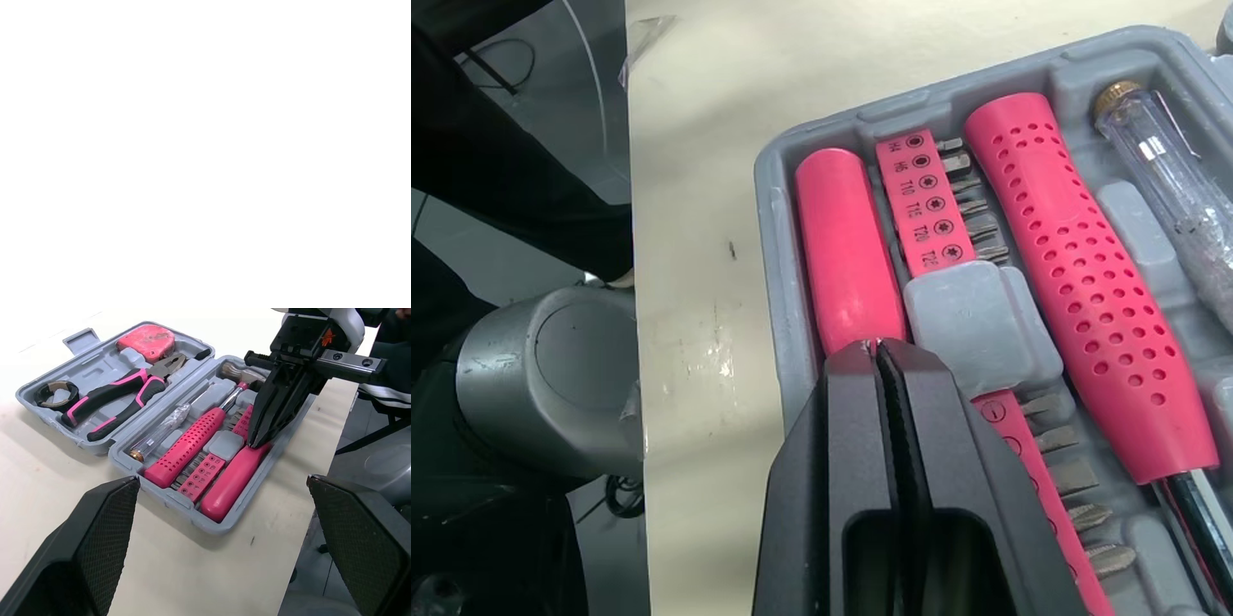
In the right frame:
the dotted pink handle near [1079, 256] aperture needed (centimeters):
2.2
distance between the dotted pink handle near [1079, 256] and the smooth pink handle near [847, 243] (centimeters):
5.3
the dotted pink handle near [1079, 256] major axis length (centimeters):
10.0
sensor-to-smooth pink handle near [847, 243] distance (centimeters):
12.4
